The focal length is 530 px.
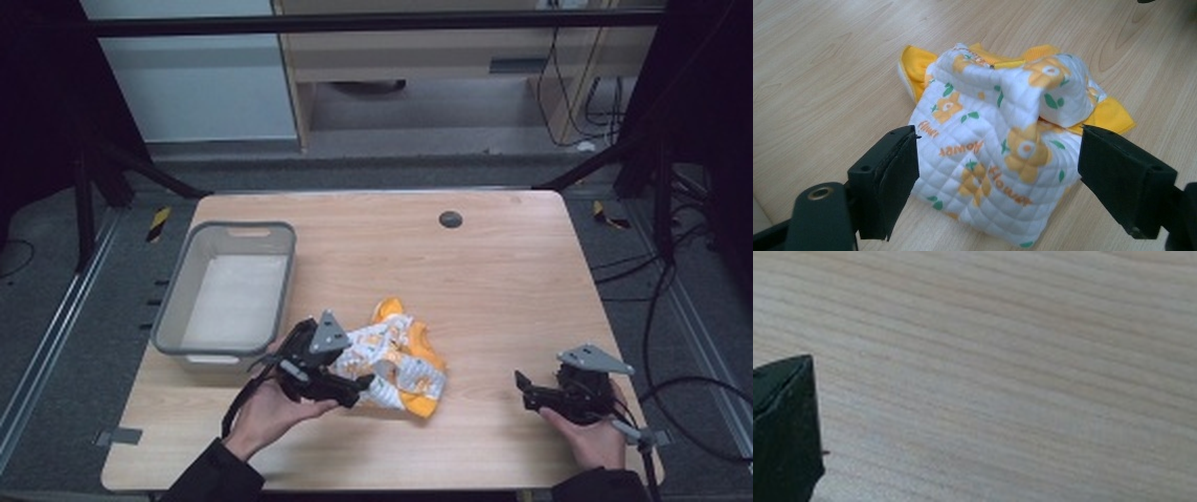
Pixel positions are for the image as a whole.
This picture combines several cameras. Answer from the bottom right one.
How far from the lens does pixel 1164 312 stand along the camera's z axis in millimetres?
151

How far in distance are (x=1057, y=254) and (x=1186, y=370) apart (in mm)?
54

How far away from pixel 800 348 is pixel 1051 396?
2.84 inches

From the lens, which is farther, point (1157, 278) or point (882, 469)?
point (1157, 278)

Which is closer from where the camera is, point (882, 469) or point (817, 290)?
point (882, 469)

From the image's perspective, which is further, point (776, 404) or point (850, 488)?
point (850, 488)

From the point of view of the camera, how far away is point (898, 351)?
14.8 centimetres

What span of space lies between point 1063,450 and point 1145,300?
55 millimetres

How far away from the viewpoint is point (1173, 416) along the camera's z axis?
0.442 ft

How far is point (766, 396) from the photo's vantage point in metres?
0.079

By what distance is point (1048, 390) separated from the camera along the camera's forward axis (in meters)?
0.140

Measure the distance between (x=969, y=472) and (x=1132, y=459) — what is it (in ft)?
0.132

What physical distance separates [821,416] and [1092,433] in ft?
0.230

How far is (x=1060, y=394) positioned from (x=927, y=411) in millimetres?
35

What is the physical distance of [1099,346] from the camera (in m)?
0.146

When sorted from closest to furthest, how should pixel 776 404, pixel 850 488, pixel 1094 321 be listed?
pixel 776 404, pixel 850 488, pixel 1094 321

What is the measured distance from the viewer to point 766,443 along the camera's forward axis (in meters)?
0.076

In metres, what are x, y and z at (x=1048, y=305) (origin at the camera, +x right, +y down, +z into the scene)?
(0.022, -0.021, 0.155)

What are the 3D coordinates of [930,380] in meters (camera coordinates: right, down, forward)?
(-0.012, 0.001, 0.143)

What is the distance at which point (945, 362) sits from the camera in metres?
0.146

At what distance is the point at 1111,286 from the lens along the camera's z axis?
15.8 cm

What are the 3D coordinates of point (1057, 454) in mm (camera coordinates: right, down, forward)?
(21, 19, 131)

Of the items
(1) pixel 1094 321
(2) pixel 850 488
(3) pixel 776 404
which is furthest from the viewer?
(1) pixel 1094 321
